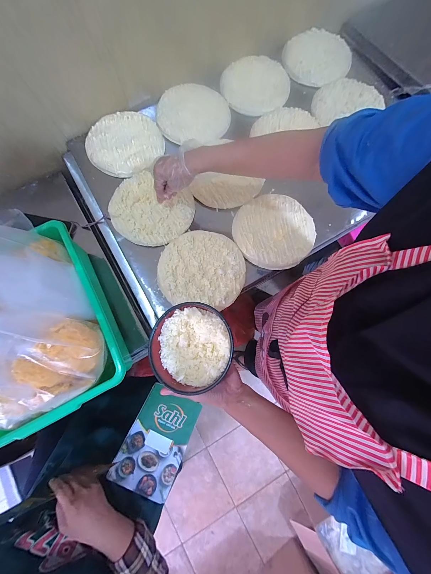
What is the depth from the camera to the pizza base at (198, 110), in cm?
60.4
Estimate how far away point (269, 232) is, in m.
0.52
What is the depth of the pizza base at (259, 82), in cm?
62.0
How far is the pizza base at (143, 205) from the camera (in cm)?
53.4
